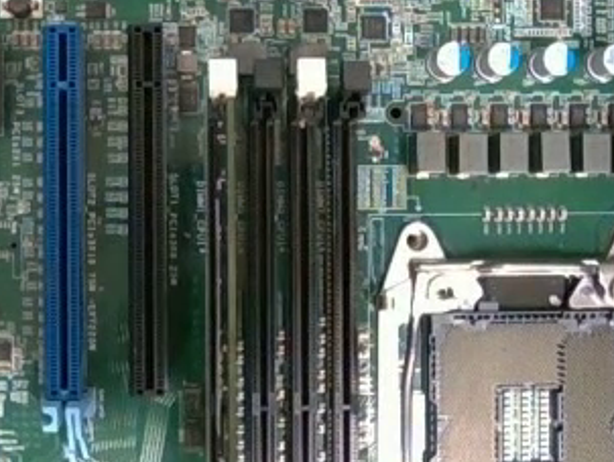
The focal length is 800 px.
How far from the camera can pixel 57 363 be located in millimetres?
187

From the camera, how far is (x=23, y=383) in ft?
0.638

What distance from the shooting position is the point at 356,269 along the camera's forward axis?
20.7 centimetres

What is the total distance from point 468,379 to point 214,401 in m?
0.065

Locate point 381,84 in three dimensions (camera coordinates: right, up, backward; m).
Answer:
(0.018, 0.037, -0.209)

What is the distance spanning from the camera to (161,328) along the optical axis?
19.6cm

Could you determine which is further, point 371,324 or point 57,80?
point 371,324

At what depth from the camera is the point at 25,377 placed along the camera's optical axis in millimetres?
194

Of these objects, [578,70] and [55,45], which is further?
[578,70]

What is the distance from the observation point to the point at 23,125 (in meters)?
0.193

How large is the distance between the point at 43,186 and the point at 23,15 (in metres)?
0.044

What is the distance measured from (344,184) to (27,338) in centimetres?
8.9

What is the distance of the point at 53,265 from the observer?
0.614 feet

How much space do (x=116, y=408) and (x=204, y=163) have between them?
0.215ft

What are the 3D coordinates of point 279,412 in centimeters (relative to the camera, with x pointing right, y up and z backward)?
(-0.8, -4.5, -20.4)

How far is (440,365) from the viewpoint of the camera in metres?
0.211

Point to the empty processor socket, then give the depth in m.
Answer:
[523, 412], 0.215 m
